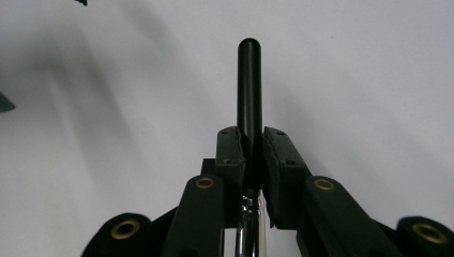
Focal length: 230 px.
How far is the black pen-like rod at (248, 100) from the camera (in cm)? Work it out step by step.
Real span ≈ 5.9 cm
Edge pixels: (248, 39), (250, 187)
Apparent span = √((250 - 248)² + (187 - 39)²) = 148 px
Depth = focal length · real span / apparent span = 230 · 5.9 / 148 = 9.2 cm
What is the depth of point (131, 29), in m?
0.232
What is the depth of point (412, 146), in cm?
15.3
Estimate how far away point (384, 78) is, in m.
0.175
